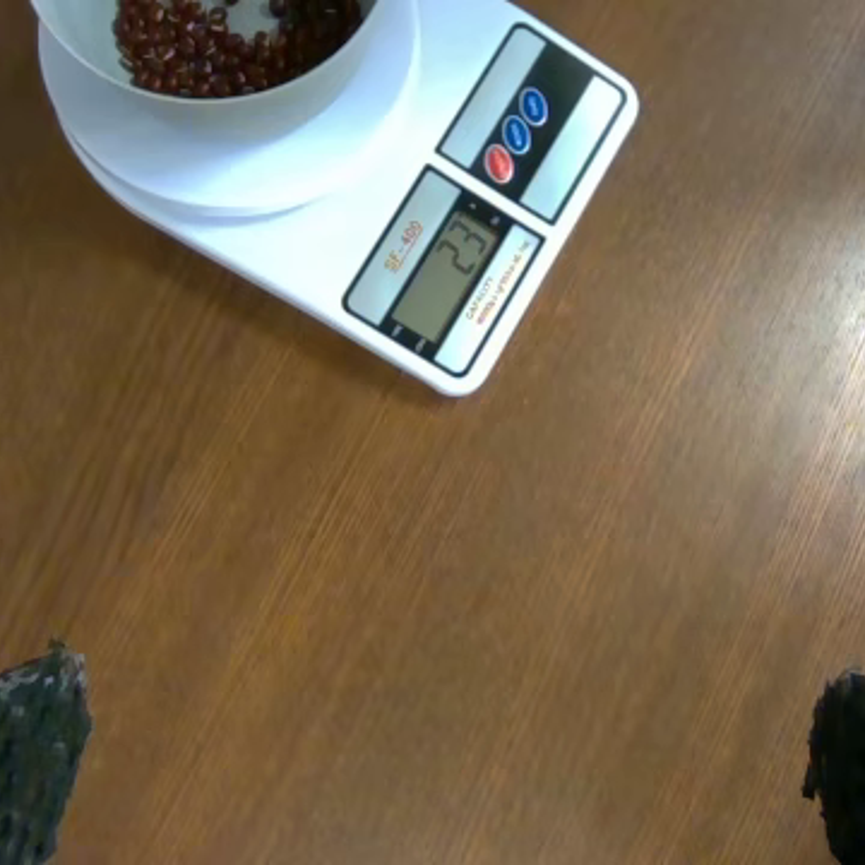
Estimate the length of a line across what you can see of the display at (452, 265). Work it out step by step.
True size ≈ 5.2 cm
Edges: (412, 331), (480, 221)
Apparent size = √((480 − 412)² + (331 − 221)²) = 129 px
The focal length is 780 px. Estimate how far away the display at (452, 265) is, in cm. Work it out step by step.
Depth = focal length × true size / apparent size = 780 × 5.2 / 129 = 31.4 cm
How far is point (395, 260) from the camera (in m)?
0.30
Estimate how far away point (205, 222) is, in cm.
29.5
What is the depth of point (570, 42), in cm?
31.9
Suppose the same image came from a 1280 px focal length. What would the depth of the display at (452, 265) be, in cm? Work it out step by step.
Depth = focal length × true size / apparent size = 1280 × 5.2 / 129 = 51.6 cm
